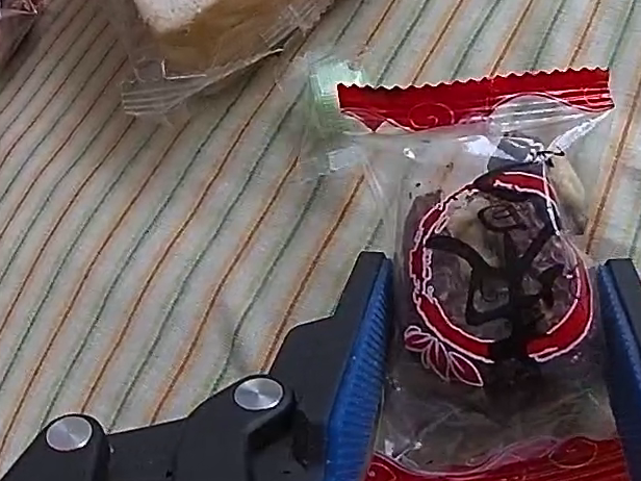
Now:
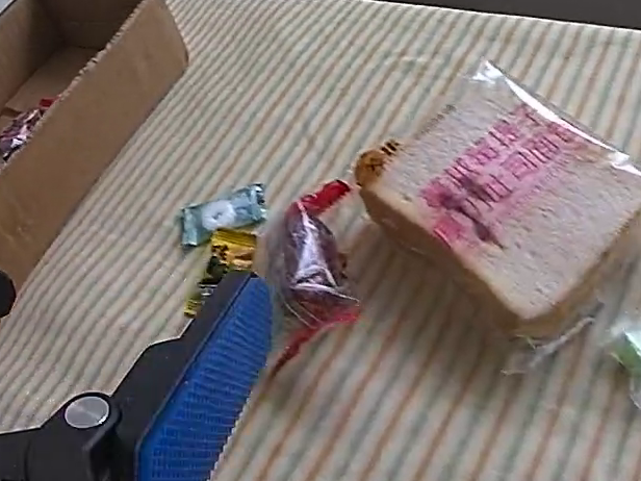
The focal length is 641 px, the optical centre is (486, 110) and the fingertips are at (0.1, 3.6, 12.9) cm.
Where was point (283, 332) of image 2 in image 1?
out of view
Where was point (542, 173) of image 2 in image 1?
out of view
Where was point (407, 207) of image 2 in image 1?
out of view
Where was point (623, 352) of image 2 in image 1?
[307, 99]
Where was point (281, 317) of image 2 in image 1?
out of view
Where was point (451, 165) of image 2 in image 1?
out of view
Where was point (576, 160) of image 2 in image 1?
out of view
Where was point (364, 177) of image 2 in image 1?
out of view
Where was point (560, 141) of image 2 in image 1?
out of view
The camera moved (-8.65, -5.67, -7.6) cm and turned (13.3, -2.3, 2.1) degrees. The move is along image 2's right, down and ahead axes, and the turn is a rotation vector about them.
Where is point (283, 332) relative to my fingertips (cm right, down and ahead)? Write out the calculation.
Same point in image 1: out of view, so can't triangulate
Depth by eye ≈ 22.9 cm
Right of the camera ≈ -7.9 cm
Down from the camera ≈ 8.6 cm
From the fingertips = (right, down, depth) − fingertips = (-7.9, 8.6, 22.9) − (0.1, 3.6, 12.9) = (-8.0, 5.0, 10.0) cm
Between the fingers? no
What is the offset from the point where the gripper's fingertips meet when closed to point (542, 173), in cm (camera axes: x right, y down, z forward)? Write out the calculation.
Same point in image 1: out of view, so can't triangulate
Depth by eye ≈ 25.0 cm
Right of the camera = (x − centre x) × depth / focal length = (542 − 486) × 25.0 / 641 = 2.2 cm
Down from the camera = (y − centre y) × depth / focal length = (173 − 110) × 25.0 / 641 = 2.5 cm
From the fingertips = (right, down, depth) − fingertips = (2.2, 2.5, 25.0) − (0.1, 3.6, 12.9) = (2.1, -1.1, 12.1) cm
Between the fingers? no
